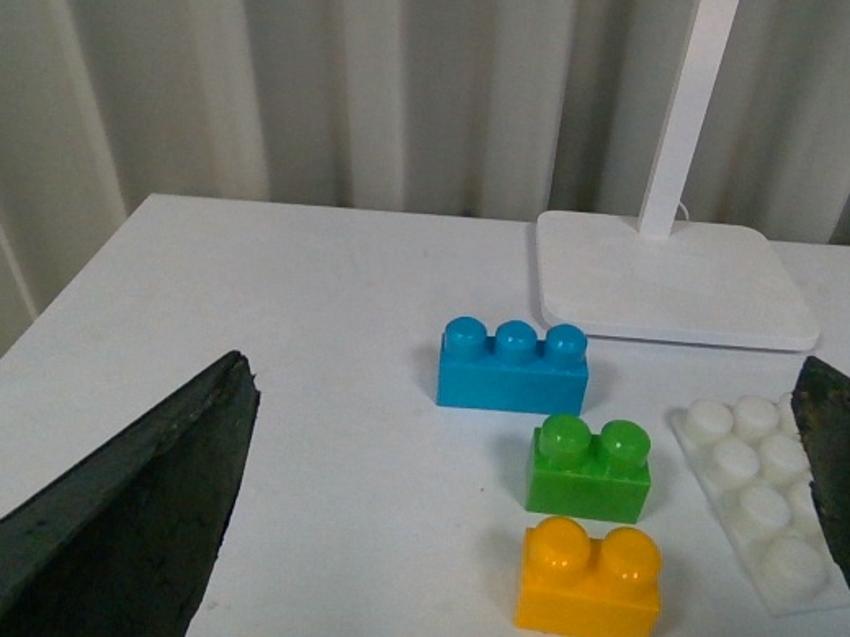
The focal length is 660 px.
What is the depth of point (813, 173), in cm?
66.1
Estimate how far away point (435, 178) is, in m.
0.714
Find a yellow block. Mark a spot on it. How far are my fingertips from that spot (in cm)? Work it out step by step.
Where the fingertips would meet: at (522, 373), depth ≈ 10.2 cm
Yellow block: at (590, 579), depth ≈ 29.8 cm
Ahead = object depth - fingertip depth = 29.8 - 10.2 = 19.6 cm
Right of the fingertips ≈ 5.2 cm
Down from the fingertips ≈ 13.1 cm
Straight-line distance = √(ahead² + right² + down²) = √(19.6² + 5.2² + 13.1²) = 24.1 cm
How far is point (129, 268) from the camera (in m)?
0.555
